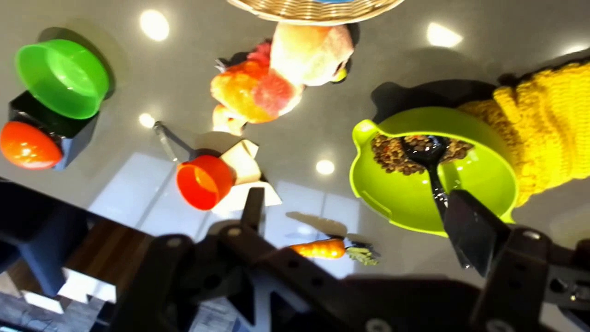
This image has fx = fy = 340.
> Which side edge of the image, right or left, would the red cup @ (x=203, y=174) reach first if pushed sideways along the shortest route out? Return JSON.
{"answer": "left"}
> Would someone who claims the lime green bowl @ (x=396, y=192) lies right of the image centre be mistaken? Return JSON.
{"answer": "no"}
